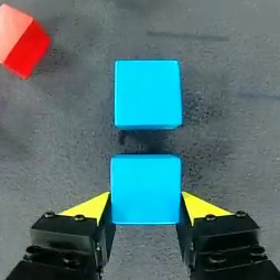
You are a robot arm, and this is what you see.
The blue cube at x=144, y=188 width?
About 3.0 cm.
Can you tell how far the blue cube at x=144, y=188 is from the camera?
About 9.4 cm.
